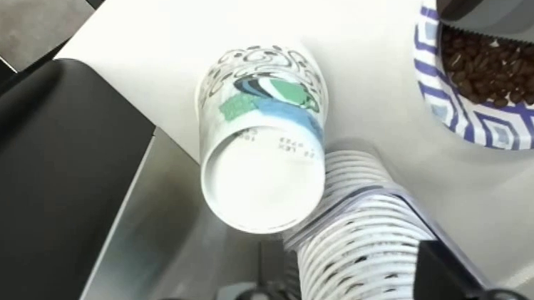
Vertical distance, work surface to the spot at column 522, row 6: 4.0 cm.
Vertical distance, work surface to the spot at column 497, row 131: 3.1 cm.
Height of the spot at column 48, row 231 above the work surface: 16.7 cm.
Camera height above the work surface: 35.7 cm.
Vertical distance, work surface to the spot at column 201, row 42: 0.0 cm.
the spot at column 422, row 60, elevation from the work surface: 3.3 cm.
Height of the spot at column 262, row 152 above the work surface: 11.1 cm.
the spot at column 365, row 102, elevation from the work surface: 0.0 cm.
